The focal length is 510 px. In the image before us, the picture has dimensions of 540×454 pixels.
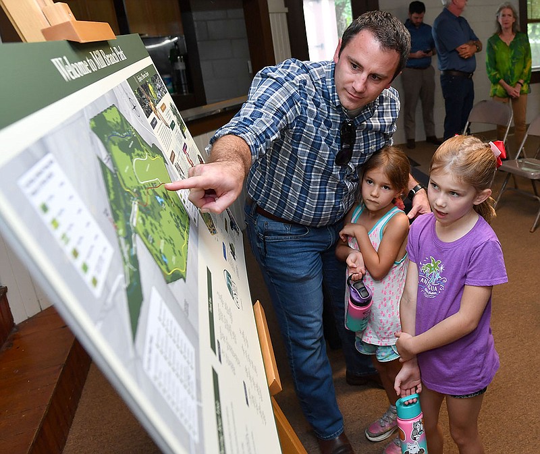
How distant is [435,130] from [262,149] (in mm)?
6349

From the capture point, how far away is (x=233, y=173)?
3.24 ft

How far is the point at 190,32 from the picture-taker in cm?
540

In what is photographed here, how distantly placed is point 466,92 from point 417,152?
1.18 meters

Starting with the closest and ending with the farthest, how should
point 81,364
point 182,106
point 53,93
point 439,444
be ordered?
point 53,93
point 439,444
point 81,364
point 182,106

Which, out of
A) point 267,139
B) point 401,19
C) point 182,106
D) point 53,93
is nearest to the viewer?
point 53,93

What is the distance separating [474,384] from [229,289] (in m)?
0.78

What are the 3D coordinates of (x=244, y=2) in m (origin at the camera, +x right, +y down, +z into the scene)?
(-0.26, -2.29, 5.14)

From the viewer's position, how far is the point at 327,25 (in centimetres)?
660

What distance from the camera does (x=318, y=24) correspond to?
6559 mm

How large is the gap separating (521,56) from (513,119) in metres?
0.98

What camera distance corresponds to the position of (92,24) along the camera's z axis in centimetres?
106

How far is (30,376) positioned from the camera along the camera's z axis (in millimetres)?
2221

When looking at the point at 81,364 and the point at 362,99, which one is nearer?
the point at 362,99

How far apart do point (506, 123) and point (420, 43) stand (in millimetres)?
2522

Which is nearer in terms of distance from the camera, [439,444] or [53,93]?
[53,93]

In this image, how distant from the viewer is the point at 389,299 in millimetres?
1792

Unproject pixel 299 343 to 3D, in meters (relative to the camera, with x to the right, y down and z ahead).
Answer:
(0.10, 0.41, 1.79)

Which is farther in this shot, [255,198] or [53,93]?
[255,198]

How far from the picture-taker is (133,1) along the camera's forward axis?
4.91m

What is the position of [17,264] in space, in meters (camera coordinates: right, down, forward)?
(-1.33, 0.20, 2.66)

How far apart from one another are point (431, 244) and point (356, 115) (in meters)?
0.49

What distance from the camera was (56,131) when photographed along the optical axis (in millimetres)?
563
